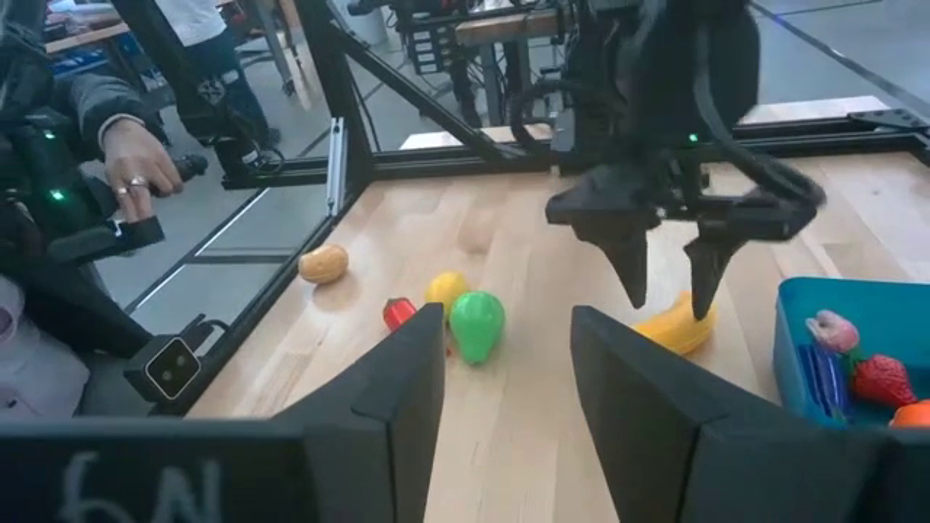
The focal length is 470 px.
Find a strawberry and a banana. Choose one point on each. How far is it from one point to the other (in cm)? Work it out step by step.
Strawberry: at (879, 385), depth ≈ 29.9 cm
Banana: at (673, 329), depth ≈ 36.8 cm
Offset across the image ≈ 10.6 cm
Depth offset = 36.8 - 29.9 = 6.9 cm
Straight-line distance = sqrt(offset across the image^2 + depth offset^2) = sqrt(10.6^2 + 6.9^2) = 12.6 cm
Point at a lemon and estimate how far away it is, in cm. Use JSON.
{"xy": [451, 285], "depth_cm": 44.4}
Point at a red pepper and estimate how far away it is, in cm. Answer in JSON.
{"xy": [398, 307], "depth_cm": 44.7}
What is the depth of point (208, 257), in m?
2.463
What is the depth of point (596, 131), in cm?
64.3
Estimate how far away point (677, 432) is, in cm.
6.4
